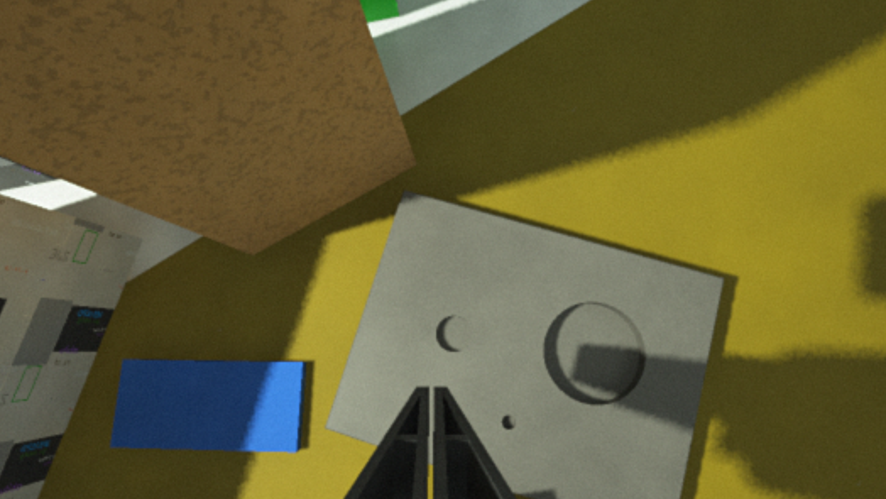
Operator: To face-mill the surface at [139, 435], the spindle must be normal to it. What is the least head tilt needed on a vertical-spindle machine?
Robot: Approx. 0 degrees
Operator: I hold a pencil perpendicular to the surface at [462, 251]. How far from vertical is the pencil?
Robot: Approx. 0 degrees
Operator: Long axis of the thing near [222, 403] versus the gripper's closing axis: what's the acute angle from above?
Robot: Approx. 0 degrees
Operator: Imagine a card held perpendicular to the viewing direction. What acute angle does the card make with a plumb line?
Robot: Approx. 78 degrees
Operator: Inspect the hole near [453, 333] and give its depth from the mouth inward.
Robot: Approx. 0.4 centimetres
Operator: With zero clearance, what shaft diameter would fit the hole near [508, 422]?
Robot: Approx. 0.5 centimetres
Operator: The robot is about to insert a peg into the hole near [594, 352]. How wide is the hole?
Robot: Approx. 3.5 centimetres
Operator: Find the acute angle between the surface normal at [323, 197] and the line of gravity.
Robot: Approx. 90 degrees
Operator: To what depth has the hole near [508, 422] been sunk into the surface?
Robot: Approx. 0.4 centimetres
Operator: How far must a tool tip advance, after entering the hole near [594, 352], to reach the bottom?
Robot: Approx. 0.8 centimetres
